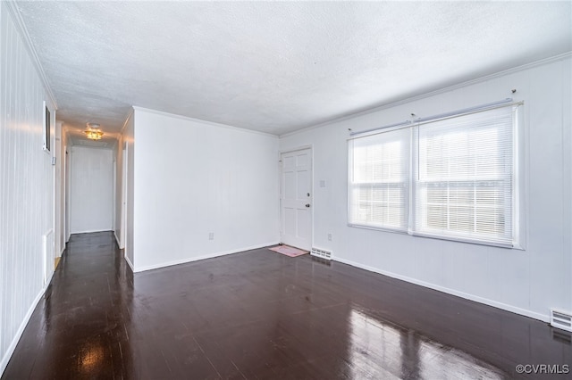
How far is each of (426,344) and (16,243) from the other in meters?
3.28

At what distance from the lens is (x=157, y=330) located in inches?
89.5

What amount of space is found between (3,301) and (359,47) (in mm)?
3197

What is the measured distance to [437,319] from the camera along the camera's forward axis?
8.13 feet

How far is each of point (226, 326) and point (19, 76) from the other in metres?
2.63

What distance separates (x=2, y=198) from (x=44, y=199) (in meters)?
1.70

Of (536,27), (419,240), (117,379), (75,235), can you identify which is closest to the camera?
(117,379)

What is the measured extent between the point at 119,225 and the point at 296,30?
5826 millimetres

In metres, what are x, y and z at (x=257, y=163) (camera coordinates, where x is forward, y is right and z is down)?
(5.43, -0.59, -0.55)

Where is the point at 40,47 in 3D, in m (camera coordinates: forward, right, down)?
(2.22, -2.10, -1.22)

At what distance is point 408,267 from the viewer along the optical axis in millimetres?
3473

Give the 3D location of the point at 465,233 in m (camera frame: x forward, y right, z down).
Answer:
(2.97, 2.04, 0.49)

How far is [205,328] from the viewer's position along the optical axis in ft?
7.60

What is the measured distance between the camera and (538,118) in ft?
8.19

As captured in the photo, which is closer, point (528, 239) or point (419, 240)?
point (528, 239)

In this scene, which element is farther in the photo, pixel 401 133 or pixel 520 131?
pixel 401 133

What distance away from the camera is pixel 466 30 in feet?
6.52

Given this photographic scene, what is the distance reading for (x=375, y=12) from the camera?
178cm

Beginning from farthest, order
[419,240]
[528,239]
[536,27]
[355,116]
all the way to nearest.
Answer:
[355,116] > [419,240] > [528,239] > [536,27]

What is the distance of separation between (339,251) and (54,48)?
4.29 metres

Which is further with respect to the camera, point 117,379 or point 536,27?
point 536,27

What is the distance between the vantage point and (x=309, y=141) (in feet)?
16.5

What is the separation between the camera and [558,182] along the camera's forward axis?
2.38m
